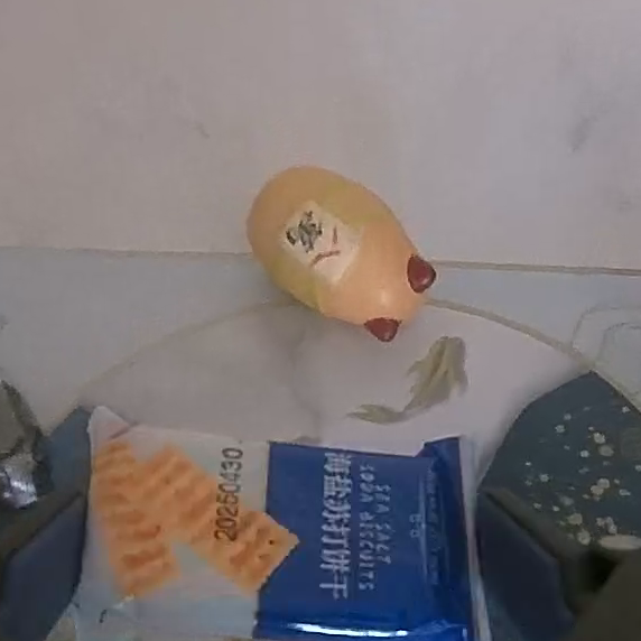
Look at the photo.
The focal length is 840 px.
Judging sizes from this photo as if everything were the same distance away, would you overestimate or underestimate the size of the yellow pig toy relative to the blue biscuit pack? underestimate
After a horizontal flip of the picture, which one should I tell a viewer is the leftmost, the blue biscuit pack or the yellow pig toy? the yellow pig toy
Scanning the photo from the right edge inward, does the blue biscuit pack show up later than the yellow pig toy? yes
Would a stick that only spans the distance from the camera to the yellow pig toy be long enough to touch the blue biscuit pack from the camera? yes
